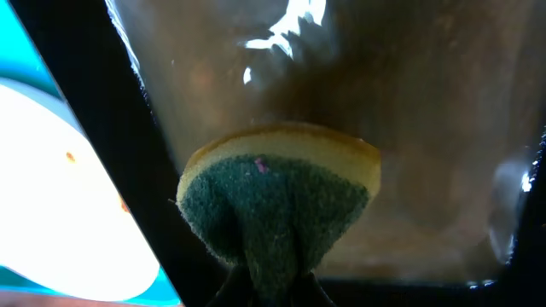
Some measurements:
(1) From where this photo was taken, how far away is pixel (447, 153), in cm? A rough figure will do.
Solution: 13
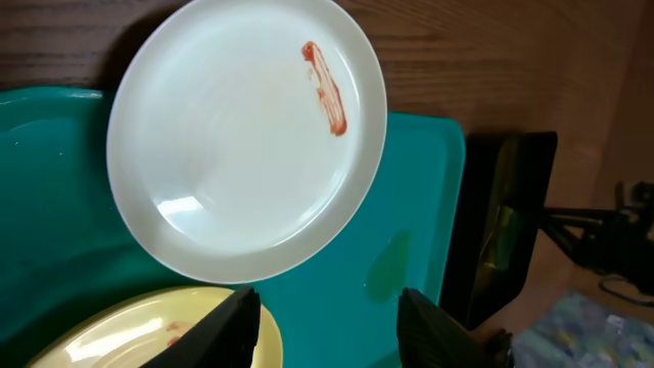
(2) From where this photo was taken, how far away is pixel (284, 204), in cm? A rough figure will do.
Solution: 24
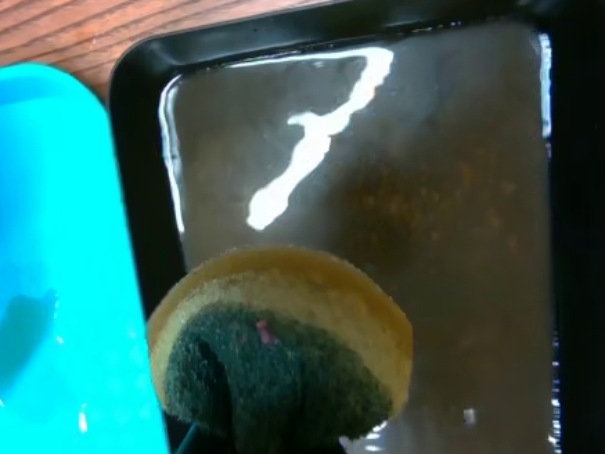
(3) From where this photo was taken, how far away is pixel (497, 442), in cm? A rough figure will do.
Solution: 23
